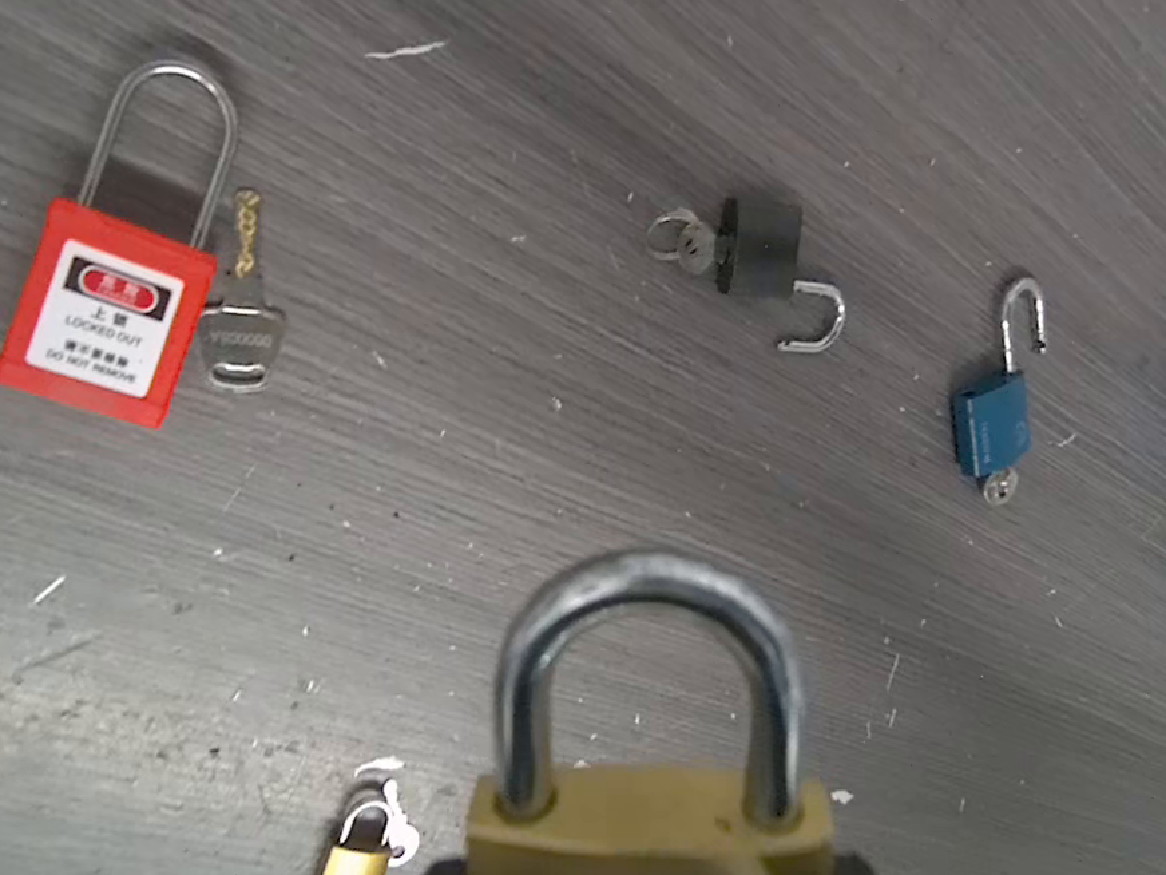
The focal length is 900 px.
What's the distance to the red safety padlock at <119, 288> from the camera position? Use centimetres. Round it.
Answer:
23 centimetres.
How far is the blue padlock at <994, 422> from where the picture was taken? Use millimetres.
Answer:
391 millimetres.
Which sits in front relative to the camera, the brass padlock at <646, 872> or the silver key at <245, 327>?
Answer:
The brass padlock.
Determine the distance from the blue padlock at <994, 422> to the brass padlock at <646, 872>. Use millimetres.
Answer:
346 millimetres.
